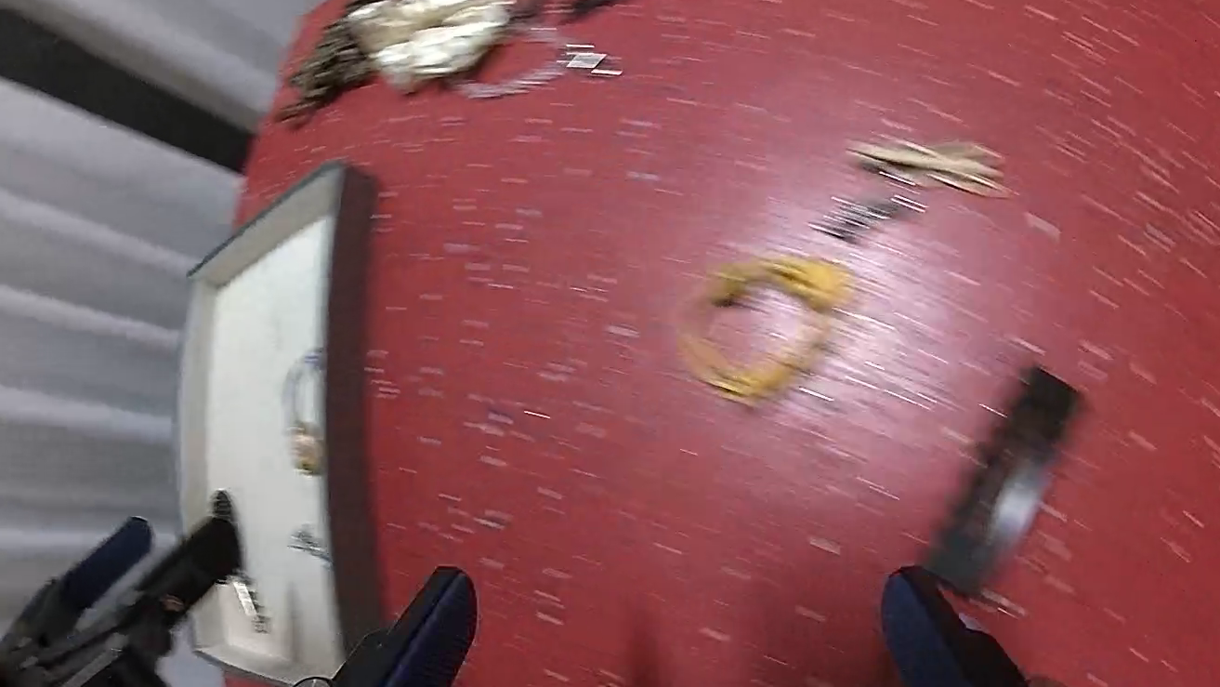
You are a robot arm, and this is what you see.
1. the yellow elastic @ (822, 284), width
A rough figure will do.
Around 5 centimeters
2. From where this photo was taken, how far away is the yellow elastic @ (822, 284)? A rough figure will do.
Around 19 centimeters
